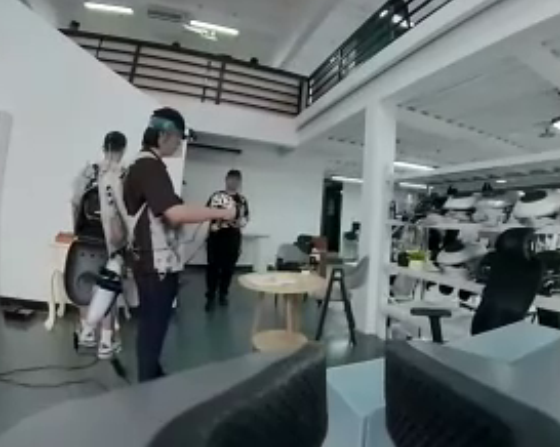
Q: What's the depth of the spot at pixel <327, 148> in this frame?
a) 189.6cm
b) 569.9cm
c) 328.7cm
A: b
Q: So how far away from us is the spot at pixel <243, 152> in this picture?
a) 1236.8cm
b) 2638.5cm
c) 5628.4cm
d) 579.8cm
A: d
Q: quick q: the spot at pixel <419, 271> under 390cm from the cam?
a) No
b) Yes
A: b
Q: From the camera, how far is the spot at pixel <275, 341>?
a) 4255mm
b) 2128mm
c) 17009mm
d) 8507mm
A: b
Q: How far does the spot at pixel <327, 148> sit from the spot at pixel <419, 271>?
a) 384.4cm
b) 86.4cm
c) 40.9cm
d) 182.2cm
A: a
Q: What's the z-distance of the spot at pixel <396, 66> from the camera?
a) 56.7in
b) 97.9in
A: b
